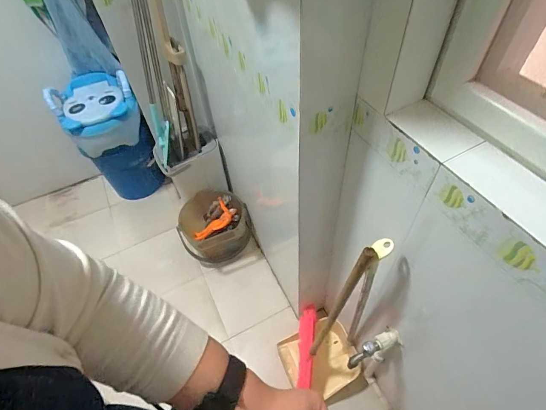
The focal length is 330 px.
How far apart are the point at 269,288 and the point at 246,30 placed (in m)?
0.951

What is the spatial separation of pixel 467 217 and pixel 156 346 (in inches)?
15.97

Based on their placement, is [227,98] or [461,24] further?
[227,98]

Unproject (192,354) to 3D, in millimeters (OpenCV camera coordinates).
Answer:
(-85, 158, 350)

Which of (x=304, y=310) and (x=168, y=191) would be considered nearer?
(x=304, y=310)

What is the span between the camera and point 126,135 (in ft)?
4.510

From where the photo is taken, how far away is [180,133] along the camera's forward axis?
1375 millimetres

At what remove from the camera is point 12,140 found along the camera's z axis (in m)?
1.495

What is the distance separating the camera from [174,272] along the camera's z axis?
1.445 metres

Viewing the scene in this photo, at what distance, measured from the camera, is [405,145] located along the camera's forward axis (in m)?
0.484

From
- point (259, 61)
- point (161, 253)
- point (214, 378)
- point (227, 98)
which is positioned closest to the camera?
point (214, 378)

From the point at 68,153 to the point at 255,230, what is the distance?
0.977 m

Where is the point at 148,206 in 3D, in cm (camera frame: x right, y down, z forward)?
(-64.2, 0.8, 171.1)

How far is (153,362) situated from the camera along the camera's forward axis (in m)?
0.331

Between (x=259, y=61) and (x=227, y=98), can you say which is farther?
(x=259, y=61)

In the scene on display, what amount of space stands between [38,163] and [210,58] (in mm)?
1113

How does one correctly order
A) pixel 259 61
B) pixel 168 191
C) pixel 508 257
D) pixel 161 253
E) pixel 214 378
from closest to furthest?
pixel 214 378 < pixel 508 257 < pixel 259 61 < pixel 161 253 < pixel 168 191

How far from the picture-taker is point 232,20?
3.339 ft

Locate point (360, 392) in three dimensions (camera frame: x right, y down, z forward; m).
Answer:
(0.291, 0.620, 1.099)

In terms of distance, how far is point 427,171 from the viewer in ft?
1.530

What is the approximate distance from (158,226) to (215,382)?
1.453 meters

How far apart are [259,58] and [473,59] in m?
1.012

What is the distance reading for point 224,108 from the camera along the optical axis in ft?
4.063
